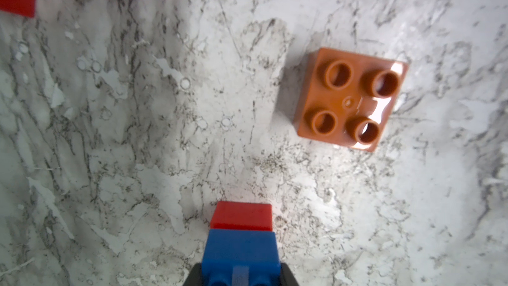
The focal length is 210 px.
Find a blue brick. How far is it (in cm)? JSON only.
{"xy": [241, 259], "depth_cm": 8.3}
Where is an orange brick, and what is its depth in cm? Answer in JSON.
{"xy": [351, 86], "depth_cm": 7.5}
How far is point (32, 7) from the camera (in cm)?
9.5
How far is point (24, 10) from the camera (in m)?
0.092
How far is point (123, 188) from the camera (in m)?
0.123
